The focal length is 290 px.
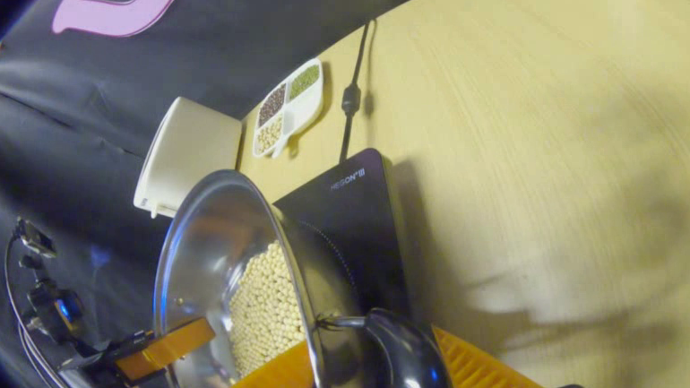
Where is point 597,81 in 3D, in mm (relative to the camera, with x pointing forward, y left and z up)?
(153, -204, 114)

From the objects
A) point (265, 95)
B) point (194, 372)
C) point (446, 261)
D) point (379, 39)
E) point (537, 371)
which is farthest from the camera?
point (265, 95)

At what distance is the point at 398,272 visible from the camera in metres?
0.177

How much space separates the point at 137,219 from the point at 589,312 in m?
0.920

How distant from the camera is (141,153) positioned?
66.4 centimetres

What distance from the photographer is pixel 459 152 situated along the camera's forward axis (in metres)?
0.230

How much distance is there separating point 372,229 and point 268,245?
0.104 metres

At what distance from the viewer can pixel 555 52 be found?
0.186 m

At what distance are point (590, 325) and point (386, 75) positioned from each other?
36.0 cm

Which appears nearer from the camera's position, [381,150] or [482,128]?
[482,128]

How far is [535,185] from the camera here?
176 millimetres

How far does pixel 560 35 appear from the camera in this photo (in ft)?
0.605

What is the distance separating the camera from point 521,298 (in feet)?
0.512

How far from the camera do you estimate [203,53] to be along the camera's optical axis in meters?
0.439

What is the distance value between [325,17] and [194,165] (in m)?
0.360

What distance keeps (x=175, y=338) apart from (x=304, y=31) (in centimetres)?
53.7

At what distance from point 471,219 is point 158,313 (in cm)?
34.9

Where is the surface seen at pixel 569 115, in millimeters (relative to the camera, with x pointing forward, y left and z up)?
(168, -172, 75)

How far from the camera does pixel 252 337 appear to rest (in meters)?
0.234

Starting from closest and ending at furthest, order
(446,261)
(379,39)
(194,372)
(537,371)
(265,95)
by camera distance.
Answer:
(537,371) < (446,261) < (194,372) < (379,39) < (265,95)

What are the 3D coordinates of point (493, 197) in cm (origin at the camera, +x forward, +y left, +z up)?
(19.7, -11.1, -0.2)

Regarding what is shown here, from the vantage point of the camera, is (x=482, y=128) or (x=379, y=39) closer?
(x=482, y=128)

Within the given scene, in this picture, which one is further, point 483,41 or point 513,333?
point 483,41
